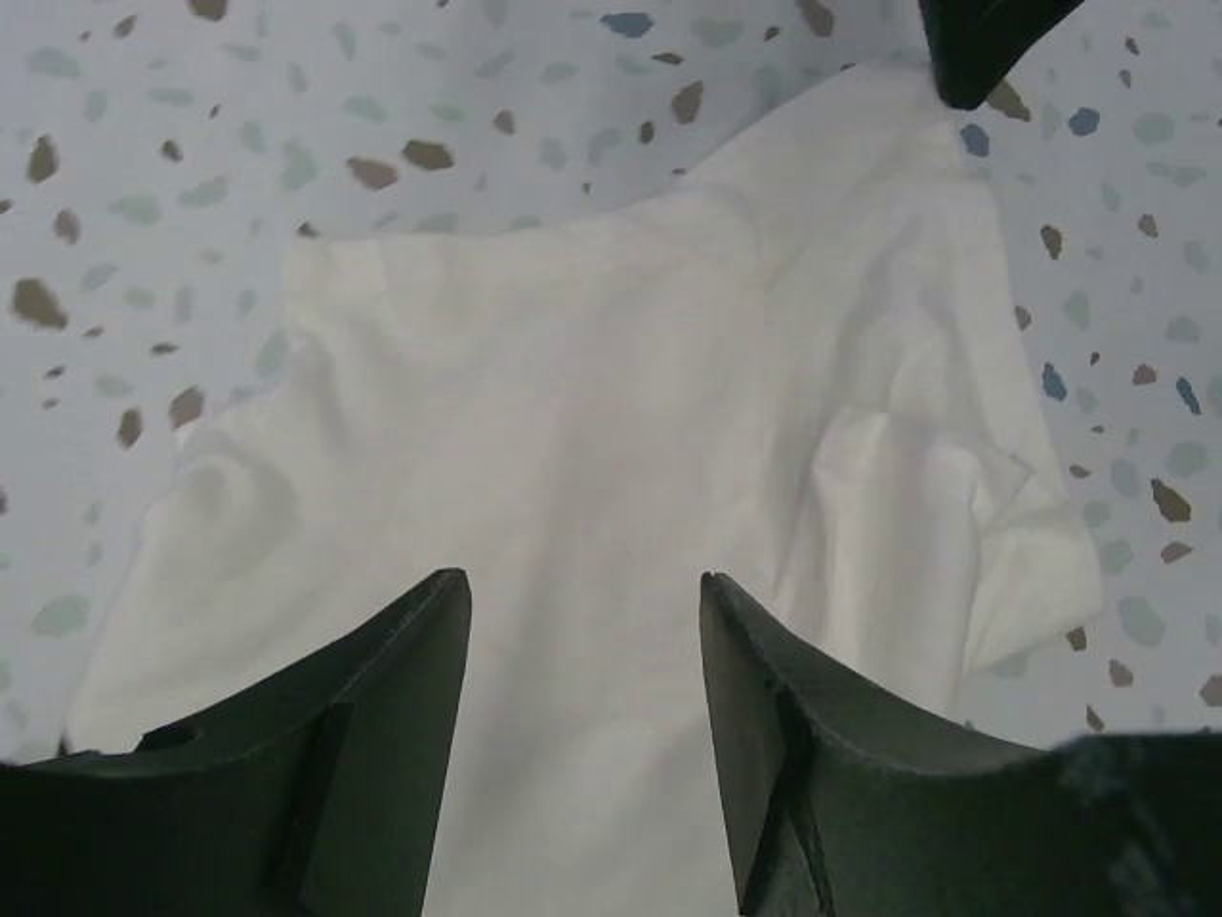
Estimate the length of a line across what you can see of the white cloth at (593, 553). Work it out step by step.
Physical size ≈ 37.4 cm
Edges: (73, 716), (1039, 415)
Apparent size = √((1039 − 73)² + (716 − 415)²) = 1012 px
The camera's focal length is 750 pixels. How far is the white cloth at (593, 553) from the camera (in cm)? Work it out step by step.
Depth = focal length × physical size / apparent size = 750 × 37.4 / 1012 = 27.7 cm
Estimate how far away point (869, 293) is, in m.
0.300
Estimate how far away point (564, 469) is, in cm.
28.0
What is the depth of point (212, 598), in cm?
26.3
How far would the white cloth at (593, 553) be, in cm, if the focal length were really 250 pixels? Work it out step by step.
Depth = focal length × physical size / apparent size = 250 × 37.4 / 1012 = 9.2 cm
